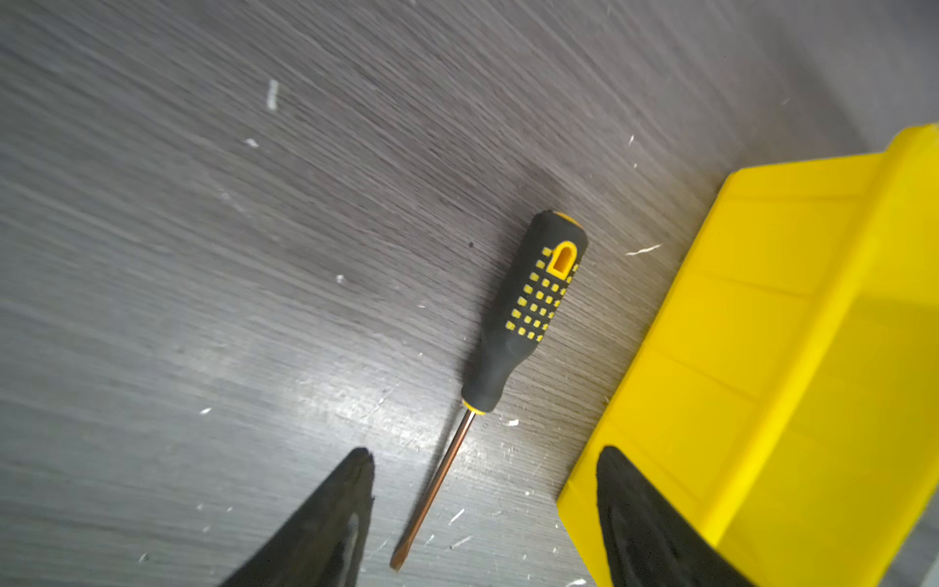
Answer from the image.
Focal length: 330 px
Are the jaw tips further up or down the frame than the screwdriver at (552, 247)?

Down.

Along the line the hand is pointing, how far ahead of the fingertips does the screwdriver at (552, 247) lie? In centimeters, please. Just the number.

6.6

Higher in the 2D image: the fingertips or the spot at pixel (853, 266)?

The spot at pixel (853, 266).

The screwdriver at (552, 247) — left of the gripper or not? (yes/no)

No.

